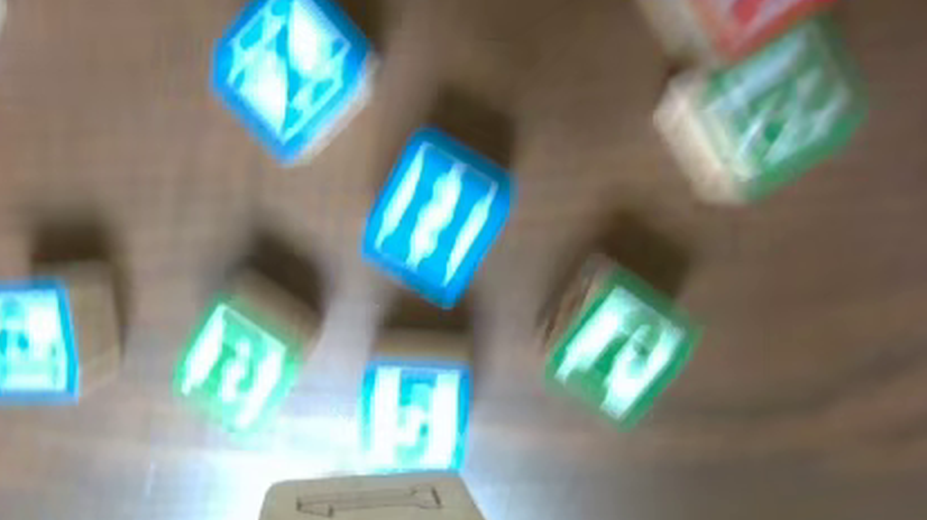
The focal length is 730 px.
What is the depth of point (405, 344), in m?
0.229
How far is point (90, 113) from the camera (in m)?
0.220
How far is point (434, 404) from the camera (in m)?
0.202
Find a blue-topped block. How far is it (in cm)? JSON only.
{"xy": [443, 205], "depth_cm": 18.6}
